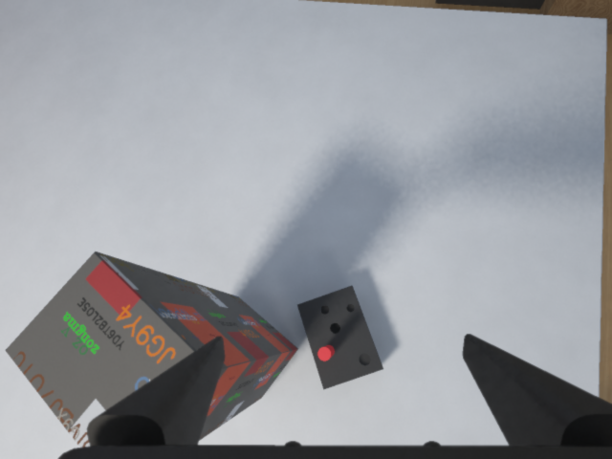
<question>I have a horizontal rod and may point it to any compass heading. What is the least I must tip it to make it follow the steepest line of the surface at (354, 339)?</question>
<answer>0°</answer>
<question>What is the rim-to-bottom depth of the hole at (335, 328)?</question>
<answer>1 cm</answer>
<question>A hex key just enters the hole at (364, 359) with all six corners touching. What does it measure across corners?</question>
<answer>1 cm</answer>
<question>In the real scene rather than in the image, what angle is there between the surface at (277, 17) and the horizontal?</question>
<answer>0°</answer>
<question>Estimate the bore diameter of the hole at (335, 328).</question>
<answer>1 cm</answer>
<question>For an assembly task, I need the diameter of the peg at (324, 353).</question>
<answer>1 cm</answer>
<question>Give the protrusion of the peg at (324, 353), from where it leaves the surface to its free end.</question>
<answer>5 cm</answer>
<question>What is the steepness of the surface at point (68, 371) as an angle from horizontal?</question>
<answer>0°</answer>
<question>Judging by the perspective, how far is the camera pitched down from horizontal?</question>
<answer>71°</answer>
